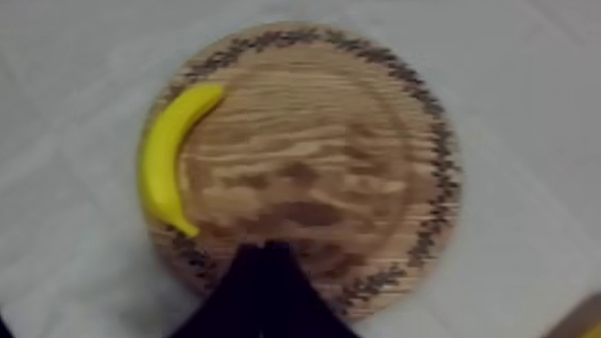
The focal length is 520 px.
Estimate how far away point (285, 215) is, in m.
0.461
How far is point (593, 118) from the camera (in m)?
0.516
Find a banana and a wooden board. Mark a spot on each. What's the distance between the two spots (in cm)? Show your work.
Banana: pixel (198, 100), depth ≈ 47.4 cm
Wooden board: pixel (319, 165), depth ≈ 48.1 cm
Difference across the image ≈ 12.7 cm
Depth difference = 48.1 - 47.4 = 0.7 cm
Total distance = √(difference across the image² + depth difference²) = √(12.7² + 0.7²) = 12.7 cm
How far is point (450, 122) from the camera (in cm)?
50.5
